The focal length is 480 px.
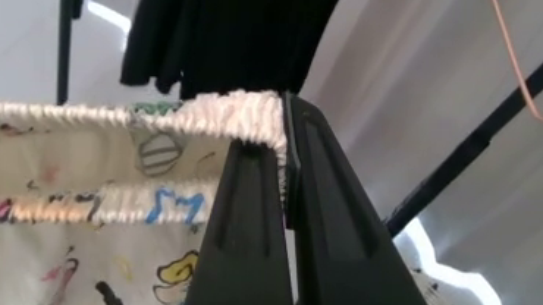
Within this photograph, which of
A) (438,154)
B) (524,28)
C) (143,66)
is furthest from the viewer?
(438,154)

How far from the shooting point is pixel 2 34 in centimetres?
139.2

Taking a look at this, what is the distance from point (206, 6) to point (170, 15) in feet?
0.146

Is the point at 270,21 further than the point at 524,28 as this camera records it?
No

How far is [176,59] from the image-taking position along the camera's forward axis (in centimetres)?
60.5

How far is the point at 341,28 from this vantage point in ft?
4.103

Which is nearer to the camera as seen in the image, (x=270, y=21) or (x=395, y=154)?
(x=270, y=21)

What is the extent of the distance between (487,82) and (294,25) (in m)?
0.644

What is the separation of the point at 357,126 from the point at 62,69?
0.780 metres

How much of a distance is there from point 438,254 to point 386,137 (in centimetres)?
40.1

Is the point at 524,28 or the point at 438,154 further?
the point at 438,154

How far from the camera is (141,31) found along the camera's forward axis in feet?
1.923

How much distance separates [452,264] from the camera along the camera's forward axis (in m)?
1.449

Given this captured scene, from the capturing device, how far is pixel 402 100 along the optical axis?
4.085 ft

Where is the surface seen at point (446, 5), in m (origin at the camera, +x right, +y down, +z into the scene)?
(0.388, -0.329, 1.072)

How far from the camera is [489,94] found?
44.76 inches

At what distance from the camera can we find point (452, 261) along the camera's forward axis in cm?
144.7

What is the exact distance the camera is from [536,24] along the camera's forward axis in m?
1.015

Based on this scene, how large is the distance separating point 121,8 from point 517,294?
59.01 inches

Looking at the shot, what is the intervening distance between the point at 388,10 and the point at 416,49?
0.116 metres

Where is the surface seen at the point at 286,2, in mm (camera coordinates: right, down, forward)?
(20, -204, 641)

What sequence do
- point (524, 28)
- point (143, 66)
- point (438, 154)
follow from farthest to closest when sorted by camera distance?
1. point (438, 154)
2. point (524, 28)
3. point (143, 66)

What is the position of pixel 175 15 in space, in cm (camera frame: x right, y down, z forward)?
(-11.8, -16.8, 57.1)
